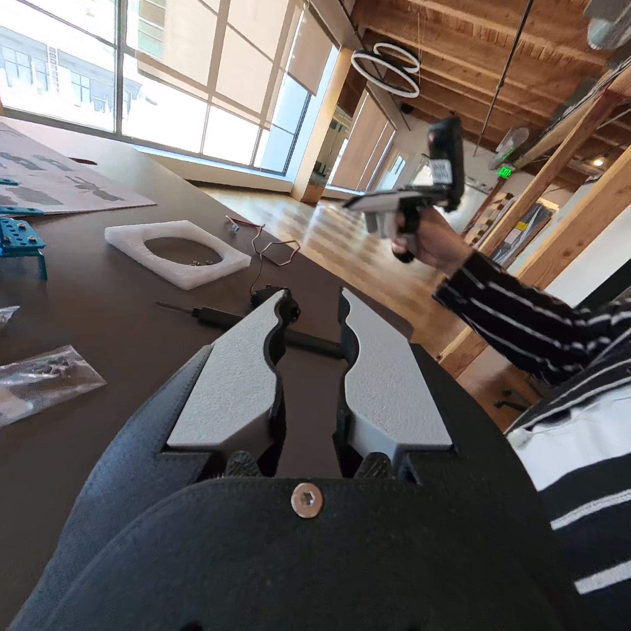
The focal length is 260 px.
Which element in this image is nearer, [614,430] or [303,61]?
[614,430]

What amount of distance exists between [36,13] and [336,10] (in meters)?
3.833

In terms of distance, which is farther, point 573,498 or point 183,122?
point 183,122

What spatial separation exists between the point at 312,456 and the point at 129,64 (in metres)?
4.365

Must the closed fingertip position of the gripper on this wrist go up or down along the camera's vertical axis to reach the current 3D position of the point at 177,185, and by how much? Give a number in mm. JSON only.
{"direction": "up", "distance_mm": 246}

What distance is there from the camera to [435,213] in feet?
1.265

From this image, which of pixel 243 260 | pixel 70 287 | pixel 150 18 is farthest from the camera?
pixel 150 18

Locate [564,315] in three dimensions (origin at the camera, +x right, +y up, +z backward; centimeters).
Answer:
(35.5, 0.0, -37.7)

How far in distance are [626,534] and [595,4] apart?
336.3cm

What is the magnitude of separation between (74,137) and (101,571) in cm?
73.6

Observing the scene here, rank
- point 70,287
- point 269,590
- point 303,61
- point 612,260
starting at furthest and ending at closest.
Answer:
point 303,61 > point 612,260 > point 70,287 > point 269,590

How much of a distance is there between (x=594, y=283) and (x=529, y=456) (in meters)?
4.979

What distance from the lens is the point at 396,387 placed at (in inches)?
3.05

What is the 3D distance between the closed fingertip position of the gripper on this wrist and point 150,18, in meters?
4.430

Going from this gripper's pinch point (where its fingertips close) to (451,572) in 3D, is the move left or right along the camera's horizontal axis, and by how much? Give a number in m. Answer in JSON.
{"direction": "right", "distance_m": 0.022}

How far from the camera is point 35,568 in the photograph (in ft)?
0.344

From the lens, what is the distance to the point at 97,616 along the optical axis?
0.038 m

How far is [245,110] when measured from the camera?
429.5cm

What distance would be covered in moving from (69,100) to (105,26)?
78.2 cm

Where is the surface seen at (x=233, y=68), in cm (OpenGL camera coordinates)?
(-116.8, 349.8, -375.5)

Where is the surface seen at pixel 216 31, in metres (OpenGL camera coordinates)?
(-1.250, 3.568, -3.328)

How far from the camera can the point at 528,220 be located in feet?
15.496

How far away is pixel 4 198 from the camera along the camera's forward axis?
27.2 cm

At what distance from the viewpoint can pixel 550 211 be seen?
4.513 m

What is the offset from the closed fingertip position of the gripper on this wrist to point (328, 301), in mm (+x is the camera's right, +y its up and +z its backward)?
(20, 7, -240)

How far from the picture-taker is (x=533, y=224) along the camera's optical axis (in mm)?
4681
